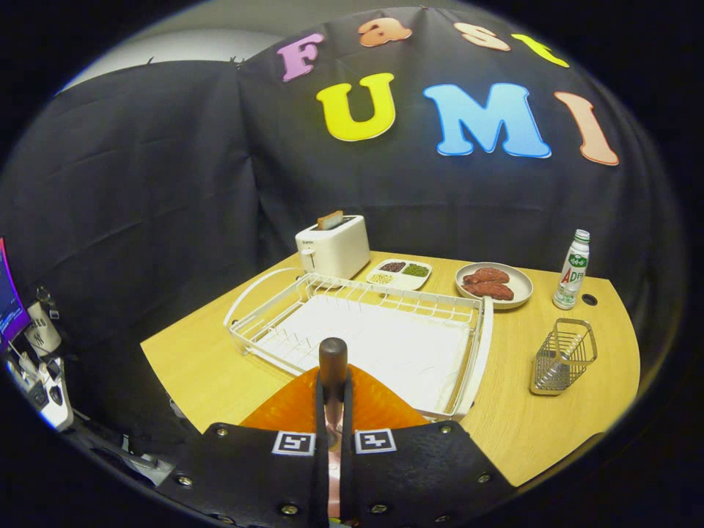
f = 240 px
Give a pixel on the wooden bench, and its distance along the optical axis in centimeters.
(211, 366), 35.1cm

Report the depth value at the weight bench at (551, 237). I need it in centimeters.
not in the image

